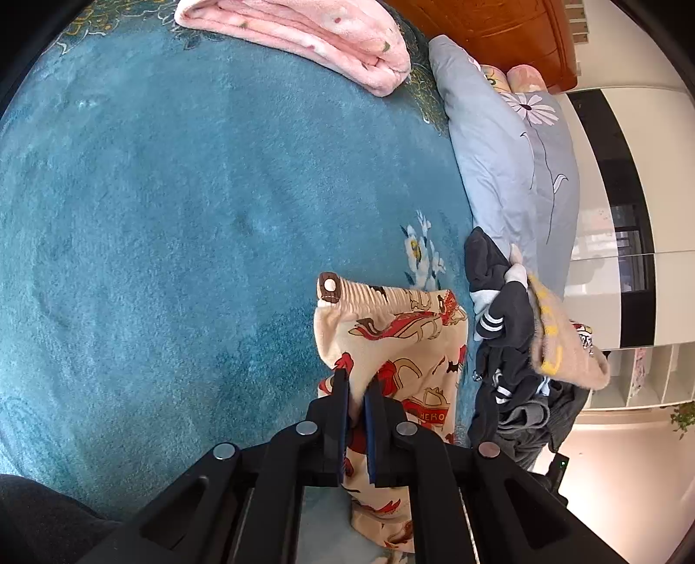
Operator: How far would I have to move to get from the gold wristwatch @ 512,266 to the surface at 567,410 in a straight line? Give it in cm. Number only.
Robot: no gold wristwatch in view
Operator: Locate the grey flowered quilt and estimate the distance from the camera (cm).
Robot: 513,152, 38.8 centimeters
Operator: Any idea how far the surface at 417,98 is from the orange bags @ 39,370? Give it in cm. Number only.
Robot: not in this picture
